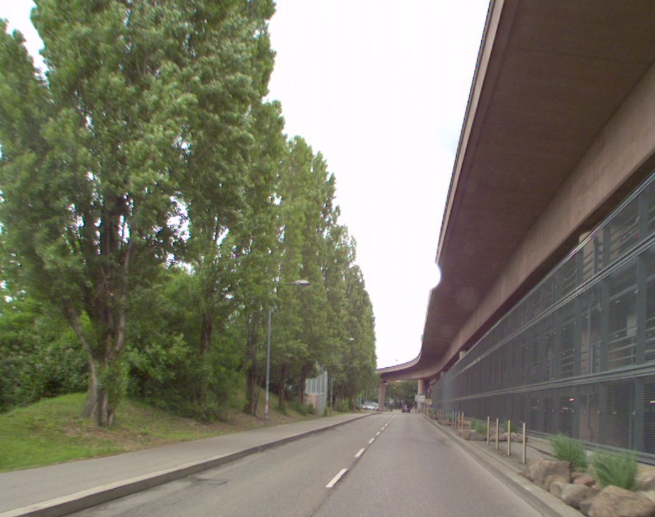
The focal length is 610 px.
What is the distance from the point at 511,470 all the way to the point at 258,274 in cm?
2062

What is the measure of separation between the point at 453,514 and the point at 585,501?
1747 mm

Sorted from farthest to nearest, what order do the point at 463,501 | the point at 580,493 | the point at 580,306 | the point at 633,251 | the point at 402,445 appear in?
the point at 402,445 → the point at 580,306 → the point at 633,251 → the point at 463,501 → the point at 580,493

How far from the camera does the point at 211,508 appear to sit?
867 cm

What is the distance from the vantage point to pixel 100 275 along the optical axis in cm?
2024

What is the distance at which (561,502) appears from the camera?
719 cm

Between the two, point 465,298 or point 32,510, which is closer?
point 32,510

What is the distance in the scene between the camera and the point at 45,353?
2660 cm

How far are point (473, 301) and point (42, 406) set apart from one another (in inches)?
1477

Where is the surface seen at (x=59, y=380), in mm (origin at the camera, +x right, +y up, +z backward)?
(-10704, -4968, -25704)

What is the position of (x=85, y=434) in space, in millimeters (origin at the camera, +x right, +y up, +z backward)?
(-7289, -5314, -18844)

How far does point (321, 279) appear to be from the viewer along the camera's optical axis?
50872mm

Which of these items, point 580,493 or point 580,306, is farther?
point 580,306

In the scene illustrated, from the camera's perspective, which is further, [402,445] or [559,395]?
[402,445]

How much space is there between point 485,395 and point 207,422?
18333 mm

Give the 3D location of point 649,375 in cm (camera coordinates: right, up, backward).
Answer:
(661, -226, -1162)

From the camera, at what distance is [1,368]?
2570 centimetres

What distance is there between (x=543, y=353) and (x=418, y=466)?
993cm

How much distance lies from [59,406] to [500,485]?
1652cm

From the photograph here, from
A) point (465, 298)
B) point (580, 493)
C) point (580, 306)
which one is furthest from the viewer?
point (465, 298)

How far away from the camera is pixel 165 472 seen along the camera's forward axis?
39.0 feet

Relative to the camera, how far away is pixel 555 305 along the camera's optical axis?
20.0 meters

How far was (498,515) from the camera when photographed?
750 centimetres
